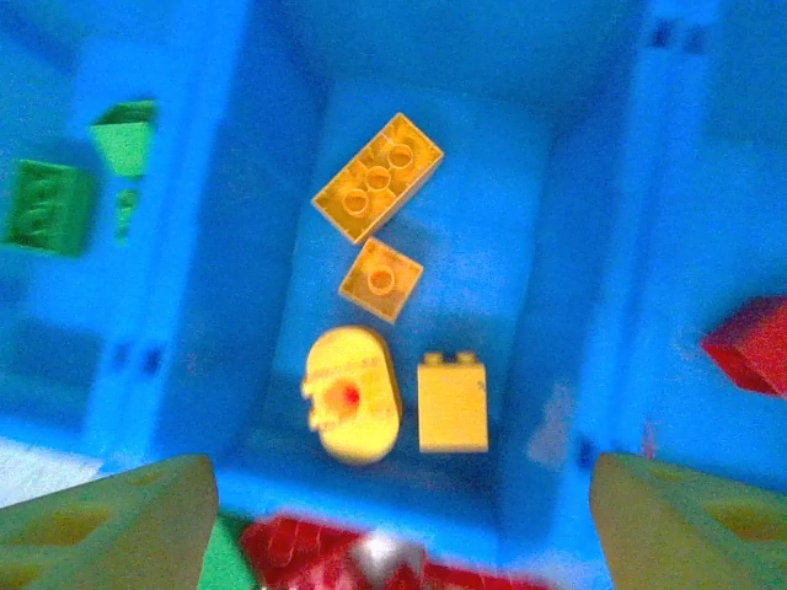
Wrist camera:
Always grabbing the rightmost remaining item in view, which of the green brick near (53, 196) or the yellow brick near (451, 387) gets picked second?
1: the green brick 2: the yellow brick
1
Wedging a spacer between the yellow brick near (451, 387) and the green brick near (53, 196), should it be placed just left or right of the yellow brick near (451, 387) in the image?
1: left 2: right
1
